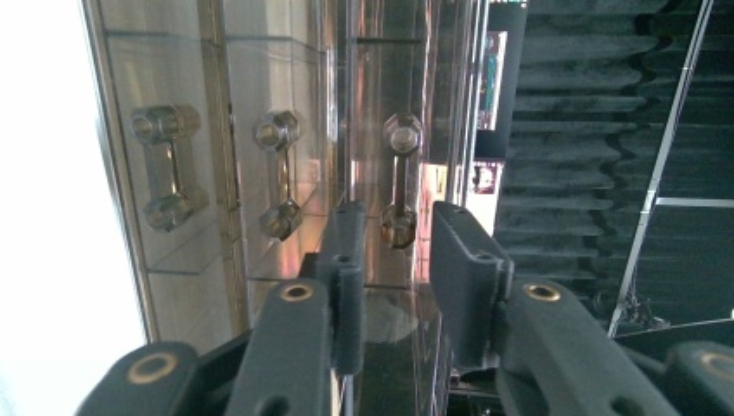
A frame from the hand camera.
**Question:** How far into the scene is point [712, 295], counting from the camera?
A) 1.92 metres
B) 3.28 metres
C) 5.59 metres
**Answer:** A) 1.92 metres

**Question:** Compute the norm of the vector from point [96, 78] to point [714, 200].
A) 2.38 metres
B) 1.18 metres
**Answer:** A) 2.38 metres

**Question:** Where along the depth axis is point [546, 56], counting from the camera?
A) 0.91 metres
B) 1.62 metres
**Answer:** B) 1.62 metres

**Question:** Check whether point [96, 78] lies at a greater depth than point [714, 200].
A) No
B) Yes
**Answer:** A) No

